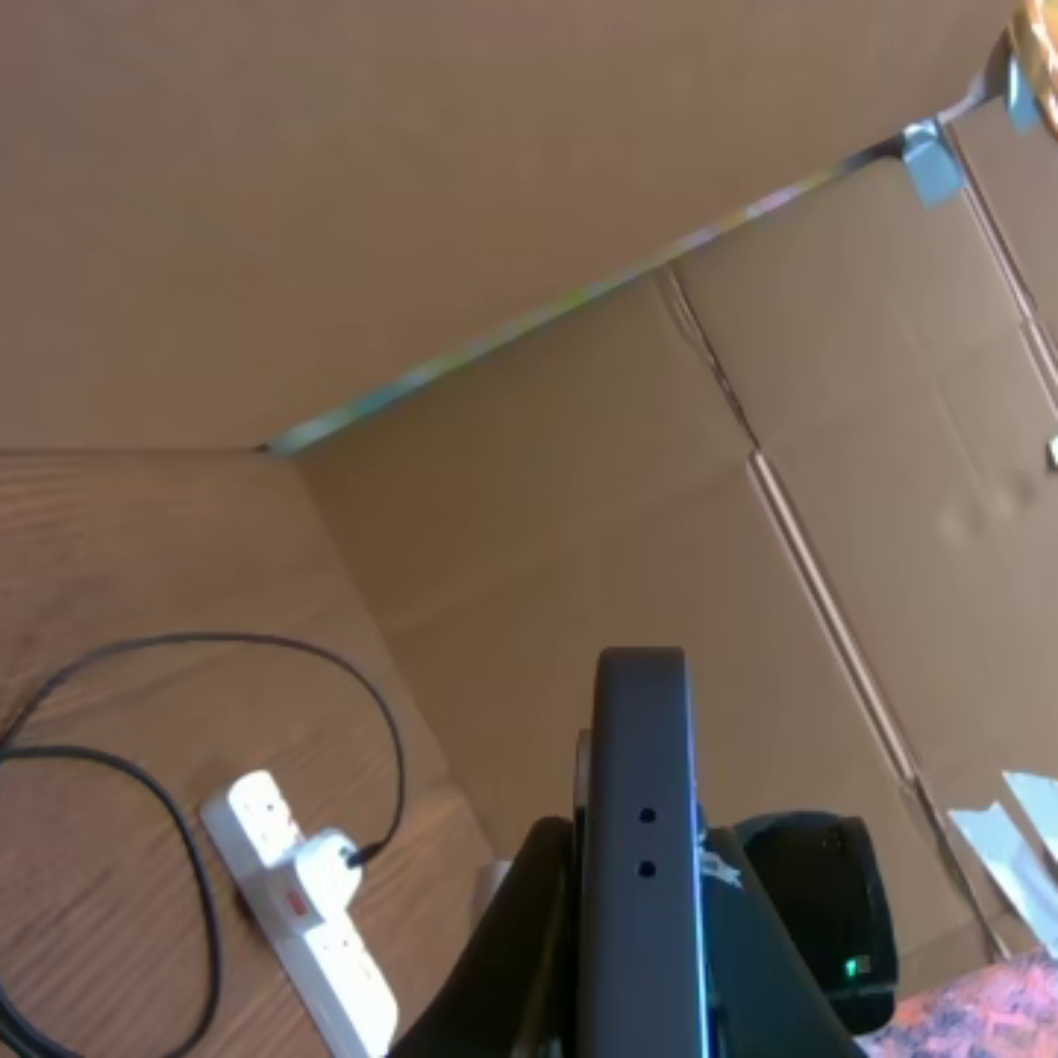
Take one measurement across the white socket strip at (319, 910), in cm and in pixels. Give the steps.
Physical size: about 5.8 cm
Edges: (270, 939), (352, 892)
Size in the image = sqrt((352 - 270)^2 + (939 - 892)^2) = 95 px
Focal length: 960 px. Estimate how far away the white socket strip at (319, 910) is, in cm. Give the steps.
Depth = focal length * physical size / size in the image = 960 * 5.8 / 95 = 58.6 cm
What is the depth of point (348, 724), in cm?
85.2
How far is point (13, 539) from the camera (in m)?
0.569
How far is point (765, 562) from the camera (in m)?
0.976
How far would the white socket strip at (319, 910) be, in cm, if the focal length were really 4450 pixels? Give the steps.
Depth = focal length * physical size / size in the image = 4450 * 5.8 / 95 = 271.7 cm
